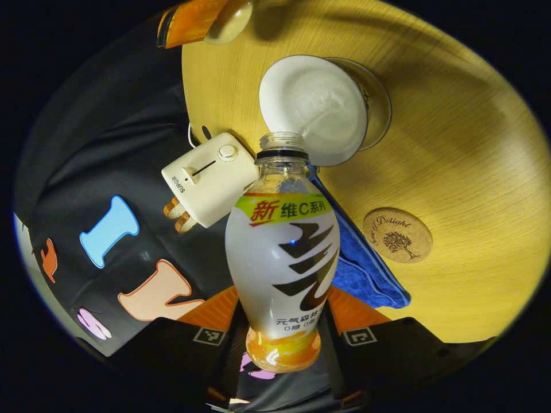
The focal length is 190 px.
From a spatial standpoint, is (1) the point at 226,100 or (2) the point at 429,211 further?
(1) the point at 226,100

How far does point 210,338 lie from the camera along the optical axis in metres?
0.06

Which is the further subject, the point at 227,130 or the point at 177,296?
the point at 177,296

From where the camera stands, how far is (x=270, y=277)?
0.07 metres

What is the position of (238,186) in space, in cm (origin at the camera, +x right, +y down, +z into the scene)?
(-6.3, -3.9, 30.7)

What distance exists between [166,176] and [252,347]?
0.998 feet

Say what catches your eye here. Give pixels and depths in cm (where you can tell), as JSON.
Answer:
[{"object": "bottle", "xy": [283, 252], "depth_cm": 7.2}, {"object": "cup", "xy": [313, 109]}, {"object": "blue towel", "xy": [365, 267], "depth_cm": 24.8}]

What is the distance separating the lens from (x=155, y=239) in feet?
1.62

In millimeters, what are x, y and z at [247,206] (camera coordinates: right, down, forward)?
(-13, 0, 84)

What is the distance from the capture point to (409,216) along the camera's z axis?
0.14 meters

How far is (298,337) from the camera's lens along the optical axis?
0.09 metres

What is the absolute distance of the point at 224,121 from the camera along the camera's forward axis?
0.33 meters

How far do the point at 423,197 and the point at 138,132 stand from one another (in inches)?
38.01

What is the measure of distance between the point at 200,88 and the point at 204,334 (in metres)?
0.45

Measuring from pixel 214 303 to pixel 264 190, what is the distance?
0.09 meters

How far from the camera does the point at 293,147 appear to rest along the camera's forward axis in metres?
0.09

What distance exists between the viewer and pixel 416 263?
169mm

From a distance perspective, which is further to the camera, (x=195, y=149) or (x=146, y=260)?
(x=146, y=260)
